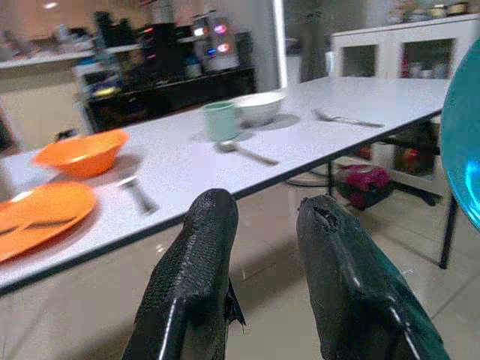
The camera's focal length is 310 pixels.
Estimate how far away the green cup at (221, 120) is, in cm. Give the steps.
Physical size: about 6.6 cm
Opposite edges: (206, 124), (235, 118)
Apparent size = sqrt((235 - 206)^2 + (124 - 118)^2) = 30 px
Distance = focal length * physical size / apparent size = 310 * 6.6 / 30 = 68.2 cm
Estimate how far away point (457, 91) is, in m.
0.197
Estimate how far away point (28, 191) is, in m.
0.517
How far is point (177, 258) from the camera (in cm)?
6.6
